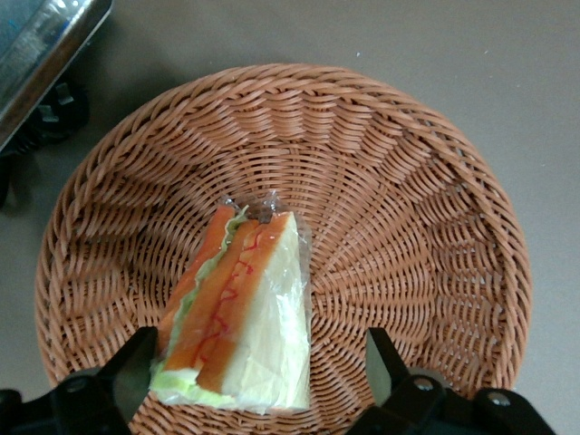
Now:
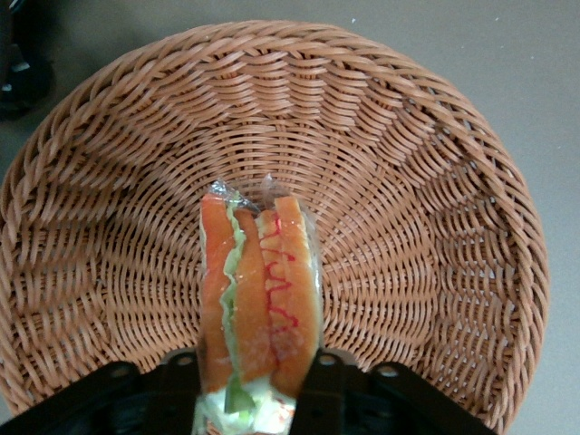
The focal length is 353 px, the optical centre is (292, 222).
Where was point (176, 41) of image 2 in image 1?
[207, 81]
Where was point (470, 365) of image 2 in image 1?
[464, 361]
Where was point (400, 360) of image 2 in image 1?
[401, 357]
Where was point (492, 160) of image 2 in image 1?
[481, 182]
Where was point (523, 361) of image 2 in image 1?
[509, 357]
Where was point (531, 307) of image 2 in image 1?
[516, 310]
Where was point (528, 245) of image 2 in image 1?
[513, 255]
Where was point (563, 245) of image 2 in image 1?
[548, 252]
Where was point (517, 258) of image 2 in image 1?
[504, 267]
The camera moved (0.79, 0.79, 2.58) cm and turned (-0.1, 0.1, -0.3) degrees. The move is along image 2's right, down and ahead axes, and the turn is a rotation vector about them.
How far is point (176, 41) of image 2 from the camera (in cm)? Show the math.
In image 1: (207, 81)
Lens distortion: small
With the camera's turn undone = (207, 81) rotated by (0.1, -0.1, 0.3) degrees = (207, 80)
Parallax in y = 80 - 41 = 39 px
Pixels from centre = 80 - 222 = -142 px
Depth = (focal length * move down - pixels from centre * move ahead) / parallax = (353 * 0.79 - (-142) * 2.58) / 39 = (278.87 - (-366.36)) / 39 = 645.23 / 39 = 16.5 cm
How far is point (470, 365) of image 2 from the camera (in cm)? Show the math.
In image 1: (464, 361)
Lens distortion: small
With the camera's turn undone = (464, 361) rotated by (0.1, -0.1, 0.3) degrees = (462, 361)
Parallax in x = 462 - 470 = -8 px, too small to triangulate
Depth by eye ~ 20.6 cm
